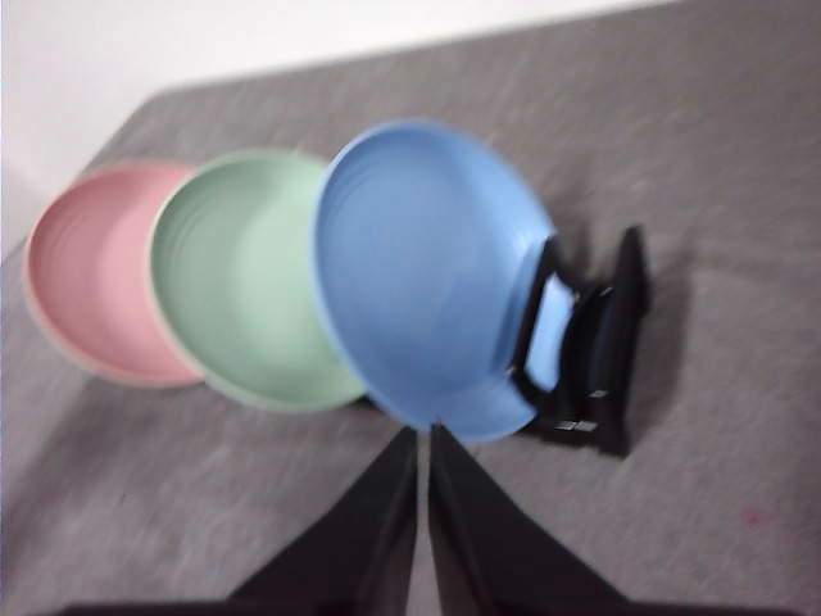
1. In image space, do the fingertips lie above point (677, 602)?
yes
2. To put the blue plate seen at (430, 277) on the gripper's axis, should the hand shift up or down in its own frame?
down
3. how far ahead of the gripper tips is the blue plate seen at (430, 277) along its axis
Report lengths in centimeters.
25.2 cm
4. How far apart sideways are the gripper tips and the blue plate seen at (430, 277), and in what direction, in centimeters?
right by 0.6 cm
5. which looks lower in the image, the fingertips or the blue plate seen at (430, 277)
the fingertips
